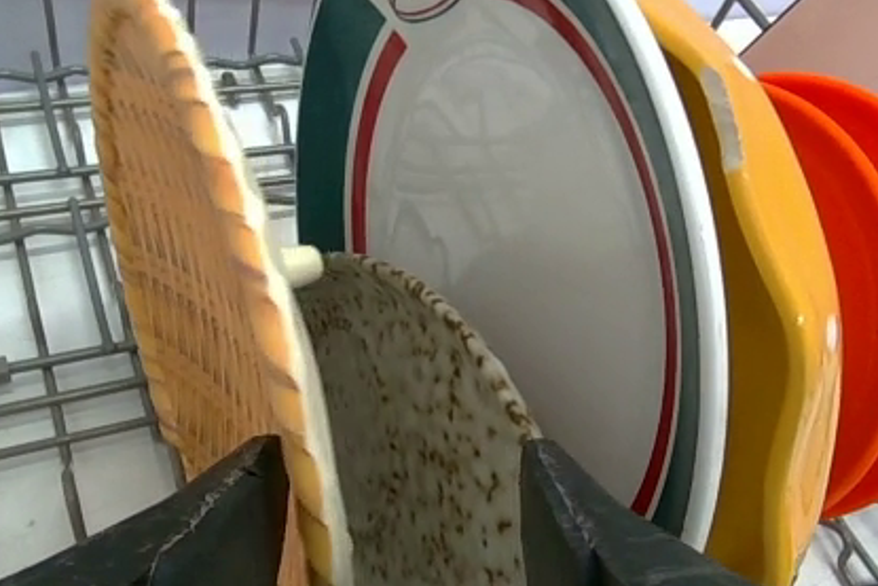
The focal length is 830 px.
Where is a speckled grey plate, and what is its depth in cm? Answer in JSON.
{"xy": [430, 419], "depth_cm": 19.7}
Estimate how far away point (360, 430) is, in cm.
23.3
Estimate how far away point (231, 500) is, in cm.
11.1
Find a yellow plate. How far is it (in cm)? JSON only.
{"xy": [773, 248], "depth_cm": 13.6}
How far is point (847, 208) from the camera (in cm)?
21.9
